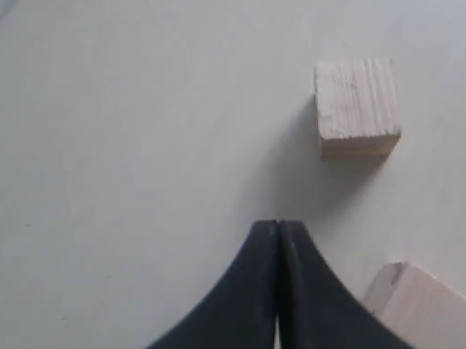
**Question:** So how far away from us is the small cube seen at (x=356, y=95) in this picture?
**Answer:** 0.277 metres

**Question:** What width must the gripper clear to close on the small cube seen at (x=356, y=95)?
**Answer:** 0.049 metres

